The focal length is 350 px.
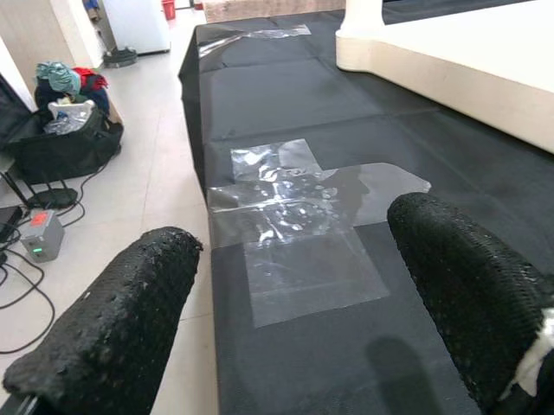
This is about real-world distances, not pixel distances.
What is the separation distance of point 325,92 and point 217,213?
201 millimetres

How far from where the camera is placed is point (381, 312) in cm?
14.5

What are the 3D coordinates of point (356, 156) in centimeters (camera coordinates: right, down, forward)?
(5.0, -3.7, 24.4)

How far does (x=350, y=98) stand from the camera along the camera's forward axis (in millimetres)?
332

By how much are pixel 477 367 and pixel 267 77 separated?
0.381 metres

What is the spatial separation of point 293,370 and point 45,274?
1371 mm

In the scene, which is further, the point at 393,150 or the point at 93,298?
the point at 393,150

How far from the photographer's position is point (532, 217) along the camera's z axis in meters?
0.181

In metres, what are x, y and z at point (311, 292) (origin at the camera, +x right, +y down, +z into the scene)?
(0.012, 0.036, 0.156)

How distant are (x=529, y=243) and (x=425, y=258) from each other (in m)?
0.117

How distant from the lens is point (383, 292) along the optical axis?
152 mm

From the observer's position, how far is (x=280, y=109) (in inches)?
12.69

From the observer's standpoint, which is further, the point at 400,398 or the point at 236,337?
the point at 236,337

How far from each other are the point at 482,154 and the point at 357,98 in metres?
0.132

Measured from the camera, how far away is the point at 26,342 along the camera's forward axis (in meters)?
0.992

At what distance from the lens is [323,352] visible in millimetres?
133

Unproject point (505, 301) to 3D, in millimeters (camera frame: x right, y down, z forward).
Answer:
(38, 15, 60)

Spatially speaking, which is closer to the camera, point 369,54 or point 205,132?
point 205,132

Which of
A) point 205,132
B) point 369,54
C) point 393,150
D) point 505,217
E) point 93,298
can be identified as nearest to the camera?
point 93,298

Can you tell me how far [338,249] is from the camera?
17.5 cm

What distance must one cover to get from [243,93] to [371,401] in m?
0.316

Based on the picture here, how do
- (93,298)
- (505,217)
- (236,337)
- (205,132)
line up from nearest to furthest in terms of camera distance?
1. (93,298)
2. (236,337)
3. (505,217)
4. (205,132)

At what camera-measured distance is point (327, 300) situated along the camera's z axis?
0.151 meters
